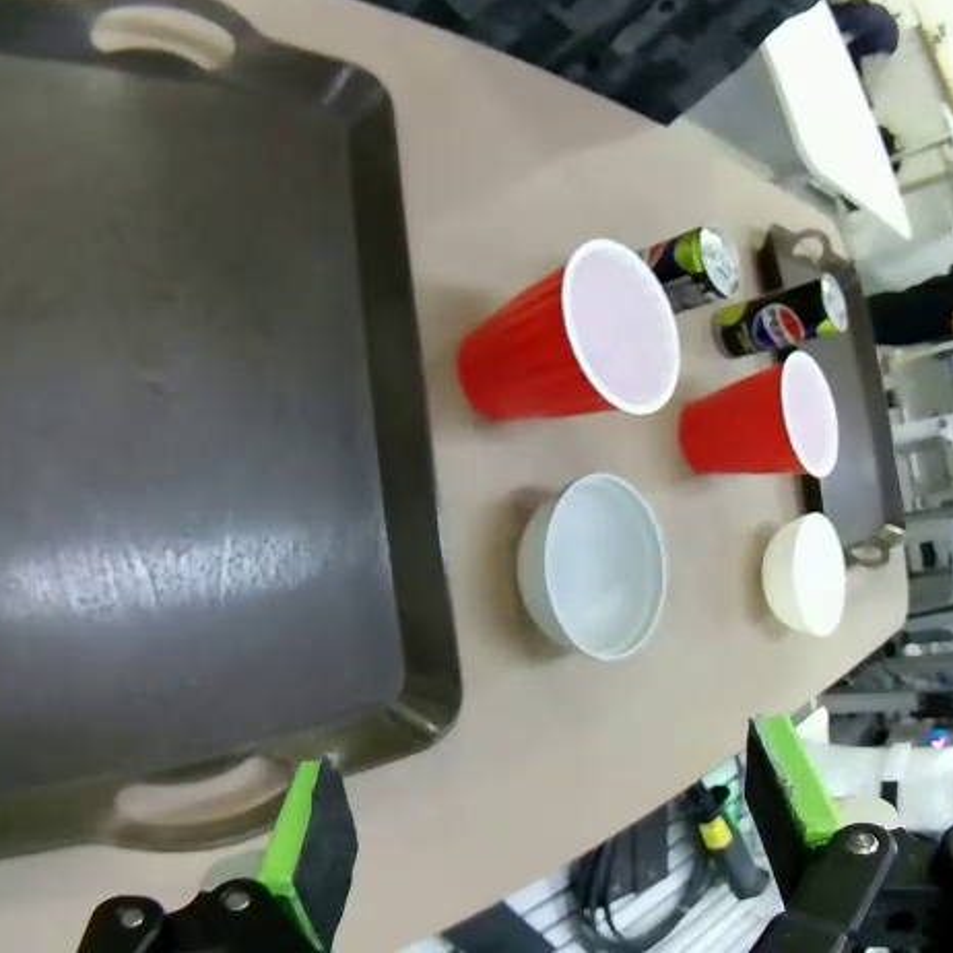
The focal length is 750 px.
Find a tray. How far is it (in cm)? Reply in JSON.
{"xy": [149, 570], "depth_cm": 30.2}
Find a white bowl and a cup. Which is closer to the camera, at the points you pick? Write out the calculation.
White bowl: pixel (588, 549), depth ≈ 48.7 cm
Cup: pixel (595, 308), depth ≈ 42.8 cm
Depths: 42.8 < 48.7
Closer to the camera: cup
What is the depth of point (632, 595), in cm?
48.5
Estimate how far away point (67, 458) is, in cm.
28.2
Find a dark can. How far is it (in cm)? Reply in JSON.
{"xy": [805, 312], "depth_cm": 61.5}
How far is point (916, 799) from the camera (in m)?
0.777
